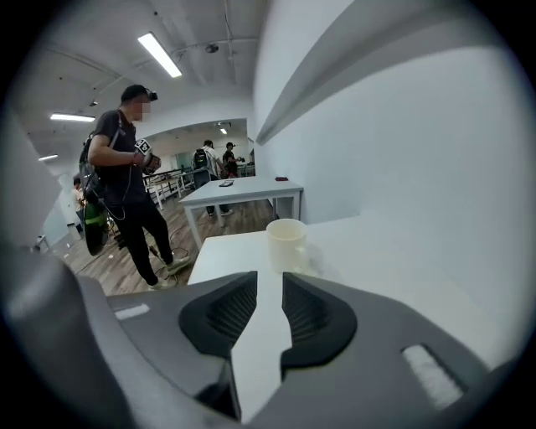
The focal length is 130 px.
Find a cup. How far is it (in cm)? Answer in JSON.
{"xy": [287, 261], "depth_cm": 21.5}
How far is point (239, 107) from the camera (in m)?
2.54
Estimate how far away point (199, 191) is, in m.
1.09
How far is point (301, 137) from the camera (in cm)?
85.8
